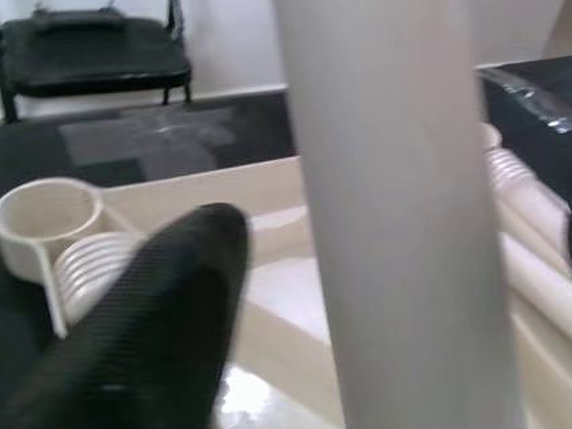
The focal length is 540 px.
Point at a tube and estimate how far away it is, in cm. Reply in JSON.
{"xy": [378, 181], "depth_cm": 9.0}
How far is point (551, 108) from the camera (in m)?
0.634
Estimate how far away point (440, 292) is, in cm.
8.9
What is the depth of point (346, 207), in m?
0.092
